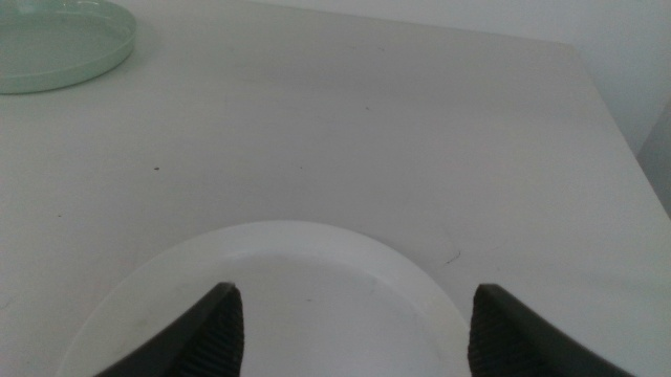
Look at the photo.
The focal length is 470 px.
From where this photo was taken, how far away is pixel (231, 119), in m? 0.392 meters
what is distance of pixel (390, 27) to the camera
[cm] 57.3 centimeters
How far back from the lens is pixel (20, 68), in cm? 42.5 centimeters
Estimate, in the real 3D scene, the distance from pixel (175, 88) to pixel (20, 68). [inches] 5.5 inches
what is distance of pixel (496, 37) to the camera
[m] 0.575 meters
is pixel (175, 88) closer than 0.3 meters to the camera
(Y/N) N
